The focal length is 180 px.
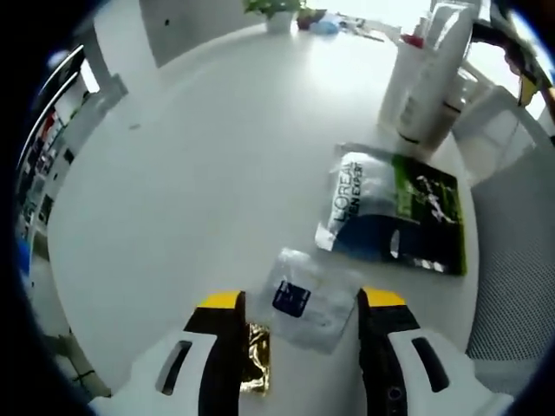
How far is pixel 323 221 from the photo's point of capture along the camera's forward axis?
0.467 feet

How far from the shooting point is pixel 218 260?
0.132m

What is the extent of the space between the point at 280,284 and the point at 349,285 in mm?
49

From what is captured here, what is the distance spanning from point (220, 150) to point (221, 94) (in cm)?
15.2

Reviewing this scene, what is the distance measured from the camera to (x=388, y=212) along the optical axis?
14.2 cm

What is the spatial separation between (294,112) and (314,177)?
10.6cm

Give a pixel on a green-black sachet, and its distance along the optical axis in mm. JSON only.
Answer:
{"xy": [429, 217], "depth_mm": 139}

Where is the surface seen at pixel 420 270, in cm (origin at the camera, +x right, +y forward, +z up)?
(10.4, 12.2, -4.8)

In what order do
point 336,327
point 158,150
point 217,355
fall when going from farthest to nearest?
1. point 158,150
2. point 336,327
3. point 217,355

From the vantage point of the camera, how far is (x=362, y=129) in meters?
0.190

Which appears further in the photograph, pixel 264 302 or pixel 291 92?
pixel 291 92

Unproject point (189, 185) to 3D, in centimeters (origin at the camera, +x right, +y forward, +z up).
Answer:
(-10.7, 16.4, 2.8)

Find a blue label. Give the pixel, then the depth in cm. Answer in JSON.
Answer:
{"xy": [303, 299], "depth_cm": 11.9}

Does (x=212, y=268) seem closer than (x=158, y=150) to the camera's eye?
Yes

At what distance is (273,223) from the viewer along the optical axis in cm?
14.4

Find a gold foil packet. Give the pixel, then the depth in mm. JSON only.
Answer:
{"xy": [257, 367], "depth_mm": 96}

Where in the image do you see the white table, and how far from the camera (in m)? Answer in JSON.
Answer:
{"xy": [199, 156], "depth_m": 0.181}

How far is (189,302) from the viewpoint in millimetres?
117

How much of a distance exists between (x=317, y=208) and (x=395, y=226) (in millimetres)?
67

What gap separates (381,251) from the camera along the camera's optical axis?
13.0 cm

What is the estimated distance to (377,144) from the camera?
0.179 m
